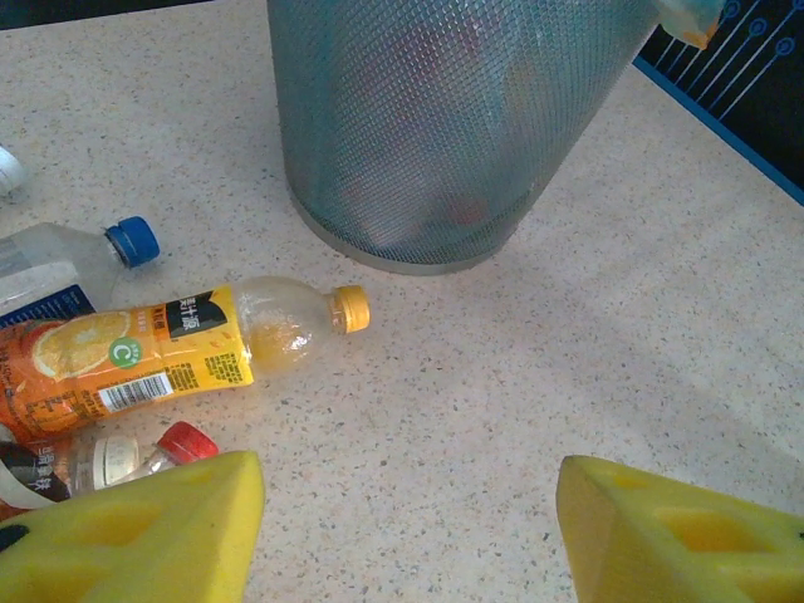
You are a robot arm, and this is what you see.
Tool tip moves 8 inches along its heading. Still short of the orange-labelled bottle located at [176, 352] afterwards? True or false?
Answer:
false
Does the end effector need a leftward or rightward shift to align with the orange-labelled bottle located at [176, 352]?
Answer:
left
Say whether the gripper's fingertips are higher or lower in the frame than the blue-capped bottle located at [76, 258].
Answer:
lower
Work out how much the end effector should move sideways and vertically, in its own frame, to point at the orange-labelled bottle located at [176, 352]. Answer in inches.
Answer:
left by 5.0, down by 2.8
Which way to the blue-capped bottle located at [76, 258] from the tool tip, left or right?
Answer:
left
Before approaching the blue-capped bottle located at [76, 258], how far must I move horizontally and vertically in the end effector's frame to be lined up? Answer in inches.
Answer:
left by 7.9, down by 1.4
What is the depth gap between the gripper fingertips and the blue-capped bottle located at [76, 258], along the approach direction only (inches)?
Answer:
7.8
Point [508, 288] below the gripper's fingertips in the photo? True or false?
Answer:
false
